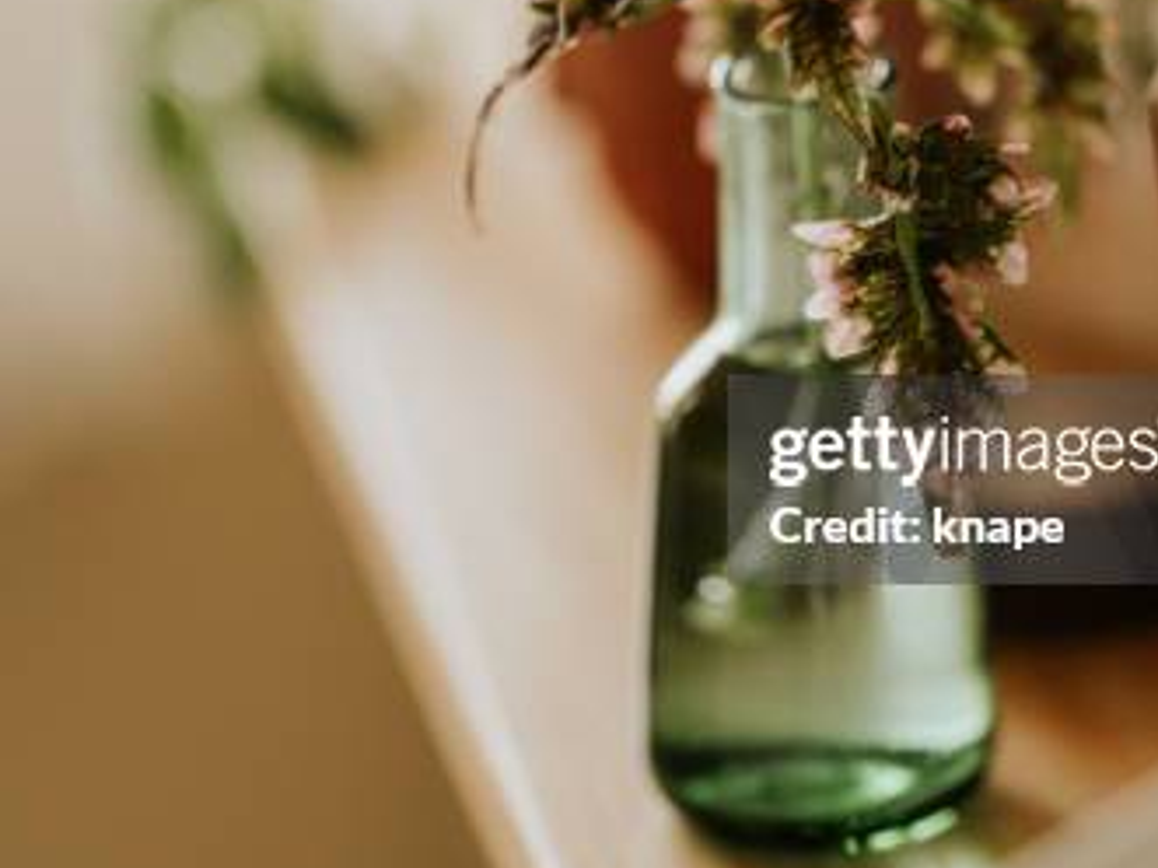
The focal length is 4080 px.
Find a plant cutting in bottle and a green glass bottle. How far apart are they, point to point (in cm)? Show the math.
Plant cutting in bottle: pixel (827, 57), depth ≈ 69.1 cm
Green glass bottle: pixel (771, 645), depth ≈ 76.6 cm
Difference across the image ≈ 11.0 cm
Depth difference = 76.6 - 69.1 = 7.5 cm
Distance = √(difference across the image² + depth difference²) = √(11.0² + 7.5²) = 13.3 cm
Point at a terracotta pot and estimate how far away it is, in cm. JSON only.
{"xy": [652, 85], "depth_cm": 101.2}
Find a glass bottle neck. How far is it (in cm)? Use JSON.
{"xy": [774, 201], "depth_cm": 77.2}
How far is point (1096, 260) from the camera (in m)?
0.928
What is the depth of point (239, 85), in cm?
120.4
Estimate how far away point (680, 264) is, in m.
1.041
